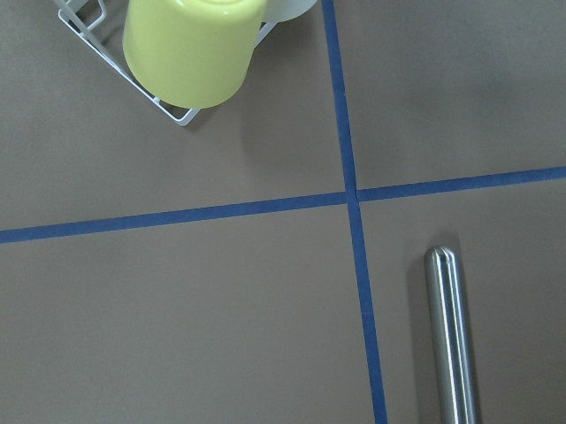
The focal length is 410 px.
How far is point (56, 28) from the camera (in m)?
0.332
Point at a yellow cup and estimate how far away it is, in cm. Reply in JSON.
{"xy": [187, 48], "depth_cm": 19.9}
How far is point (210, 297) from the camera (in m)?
0.323
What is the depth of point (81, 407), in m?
0.315
